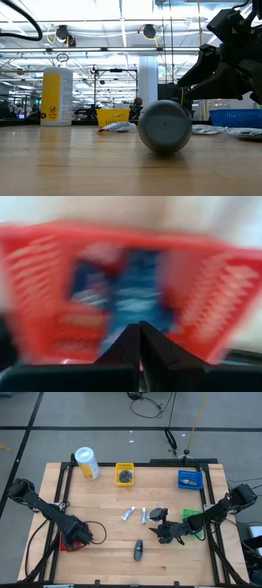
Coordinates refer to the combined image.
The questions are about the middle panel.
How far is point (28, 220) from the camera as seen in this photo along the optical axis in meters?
0.144

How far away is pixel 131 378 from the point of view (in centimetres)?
3.6

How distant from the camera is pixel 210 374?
1.42 inches

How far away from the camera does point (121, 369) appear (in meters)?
0.035

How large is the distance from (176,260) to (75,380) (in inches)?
5.92

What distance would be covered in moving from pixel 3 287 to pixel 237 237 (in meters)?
0.240

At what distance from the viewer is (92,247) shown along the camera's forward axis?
0.155m

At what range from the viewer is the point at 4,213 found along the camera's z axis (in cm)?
14.0

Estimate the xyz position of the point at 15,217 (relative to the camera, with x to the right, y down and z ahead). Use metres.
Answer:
(-0.097, -0.064, 0.142)

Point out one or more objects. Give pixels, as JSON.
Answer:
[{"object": "red tray", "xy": [32, 277]}]

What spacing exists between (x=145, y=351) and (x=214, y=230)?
12.6cm

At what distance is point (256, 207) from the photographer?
0.145m

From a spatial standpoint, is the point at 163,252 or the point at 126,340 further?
the point at 163,252

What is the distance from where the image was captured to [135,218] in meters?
0.147

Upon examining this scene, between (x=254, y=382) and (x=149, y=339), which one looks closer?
(x=254, y=382)

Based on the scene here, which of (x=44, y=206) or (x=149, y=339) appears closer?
(x=149, y=339)

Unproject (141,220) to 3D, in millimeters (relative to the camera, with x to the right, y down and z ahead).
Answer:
(9, -61, 148)

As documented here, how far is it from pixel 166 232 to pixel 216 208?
0.138 feet
